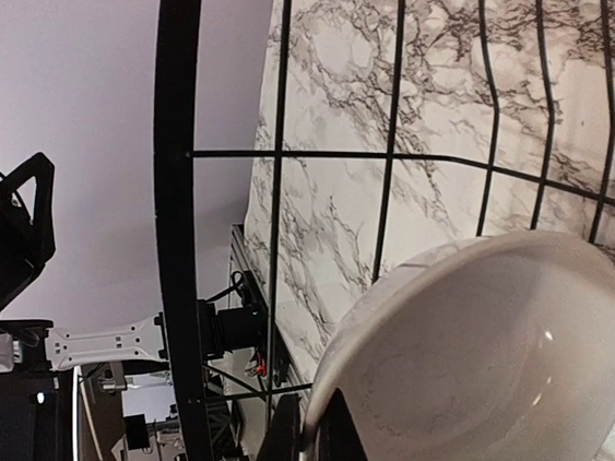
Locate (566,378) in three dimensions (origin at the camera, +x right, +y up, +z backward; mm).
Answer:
(97, -56, -111)

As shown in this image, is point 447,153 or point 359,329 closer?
point 359,329

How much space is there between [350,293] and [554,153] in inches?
8.33

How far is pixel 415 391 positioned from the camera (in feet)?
0.401

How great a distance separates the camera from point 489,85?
0.168 m

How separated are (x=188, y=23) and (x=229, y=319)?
1.520 feet

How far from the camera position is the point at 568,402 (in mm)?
109

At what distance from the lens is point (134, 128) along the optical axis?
52.9 centimetres

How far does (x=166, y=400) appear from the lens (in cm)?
348.4

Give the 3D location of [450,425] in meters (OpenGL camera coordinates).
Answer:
(0.055, -0.075, -0.125)

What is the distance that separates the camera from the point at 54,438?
3.468 metres

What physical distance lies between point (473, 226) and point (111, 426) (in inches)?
44.75

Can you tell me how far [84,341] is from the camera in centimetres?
45.7

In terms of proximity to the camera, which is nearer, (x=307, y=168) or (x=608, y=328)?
(x=608, y=328)

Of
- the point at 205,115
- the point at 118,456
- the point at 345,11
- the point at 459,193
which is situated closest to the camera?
the point at 459,193

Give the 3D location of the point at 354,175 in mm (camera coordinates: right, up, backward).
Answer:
(38, 44, -299)

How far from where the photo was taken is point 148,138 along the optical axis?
21.50 inches

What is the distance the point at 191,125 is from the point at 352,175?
0.194 metres

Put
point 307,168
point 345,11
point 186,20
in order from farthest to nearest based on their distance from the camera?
1. point 307,168
2. point 345,11
3. point 186,20

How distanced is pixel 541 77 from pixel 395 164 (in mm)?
122

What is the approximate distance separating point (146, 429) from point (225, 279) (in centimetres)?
337.2

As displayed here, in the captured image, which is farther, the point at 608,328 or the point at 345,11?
the point at 345,11

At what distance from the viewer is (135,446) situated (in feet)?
9.837
